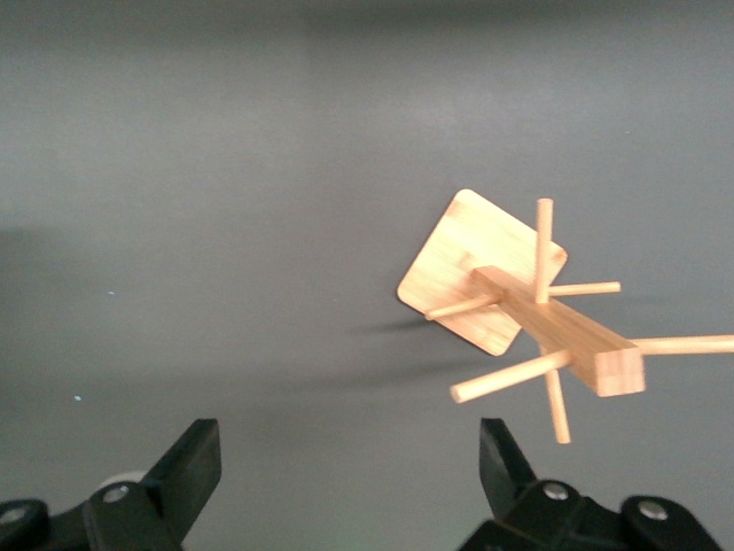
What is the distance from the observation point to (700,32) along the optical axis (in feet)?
1.74

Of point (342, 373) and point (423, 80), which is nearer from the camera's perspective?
point (423, 80)

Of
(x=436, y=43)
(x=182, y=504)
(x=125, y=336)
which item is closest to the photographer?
(x=182, y=504)

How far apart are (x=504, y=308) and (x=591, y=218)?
8.84 inches

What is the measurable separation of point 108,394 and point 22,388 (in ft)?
0.39

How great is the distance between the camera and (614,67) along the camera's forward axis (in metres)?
0.54

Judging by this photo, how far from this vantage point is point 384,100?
54.4 centimetres

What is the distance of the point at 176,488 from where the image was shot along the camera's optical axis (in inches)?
4.69

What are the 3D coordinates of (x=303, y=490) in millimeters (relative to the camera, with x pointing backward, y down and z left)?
(-612, 296, 92)

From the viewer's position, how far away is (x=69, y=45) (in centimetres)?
54.2

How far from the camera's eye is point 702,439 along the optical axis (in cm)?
59.2

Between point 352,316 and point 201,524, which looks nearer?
point 352,316

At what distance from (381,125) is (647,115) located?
1.076 ft

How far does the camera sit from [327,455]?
1.983ft

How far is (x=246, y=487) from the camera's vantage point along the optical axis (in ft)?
2.01

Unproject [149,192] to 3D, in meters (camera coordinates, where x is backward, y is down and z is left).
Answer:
(-0.563, -0.108, 0.281)

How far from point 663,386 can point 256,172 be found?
0.60 metres

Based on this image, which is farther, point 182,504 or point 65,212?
point 65,212

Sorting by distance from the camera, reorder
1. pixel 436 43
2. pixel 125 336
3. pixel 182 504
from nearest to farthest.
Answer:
pixel 182 504 → pixel 436 43 → pixel 125 336

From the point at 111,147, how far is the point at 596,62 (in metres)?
0.61

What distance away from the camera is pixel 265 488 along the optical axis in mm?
612

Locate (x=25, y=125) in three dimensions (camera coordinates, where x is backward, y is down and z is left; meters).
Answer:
(-0.555, -0.191, 0.435)

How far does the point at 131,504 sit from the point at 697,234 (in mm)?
666
